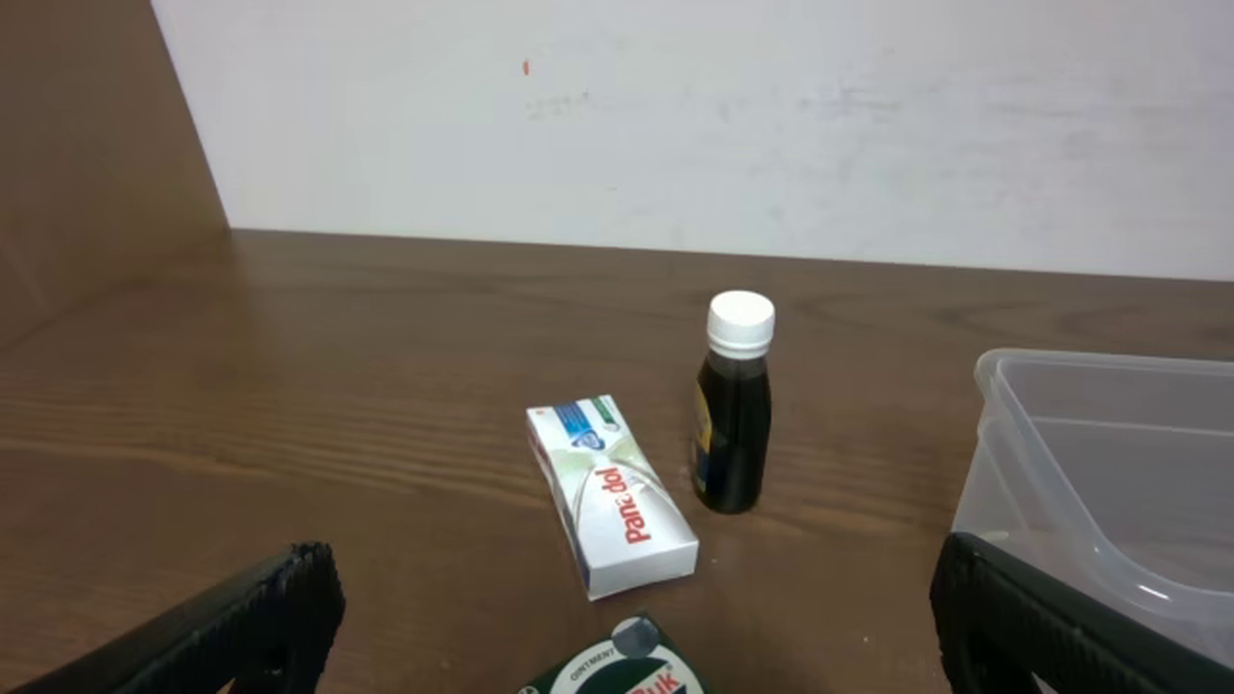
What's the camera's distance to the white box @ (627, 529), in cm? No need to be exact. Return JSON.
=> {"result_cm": 28}
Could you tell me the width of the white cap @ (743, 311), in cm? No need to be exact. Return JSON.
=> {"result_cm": 3}
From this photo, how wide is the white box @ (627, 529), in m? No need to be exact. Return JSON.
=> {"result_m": 0.05}
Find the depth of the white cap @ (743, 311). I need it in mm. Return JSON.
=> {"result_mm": 276}
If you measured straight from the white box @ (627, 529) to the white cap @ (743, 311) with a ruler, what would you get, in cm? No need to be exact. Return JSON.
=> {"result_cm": 11}
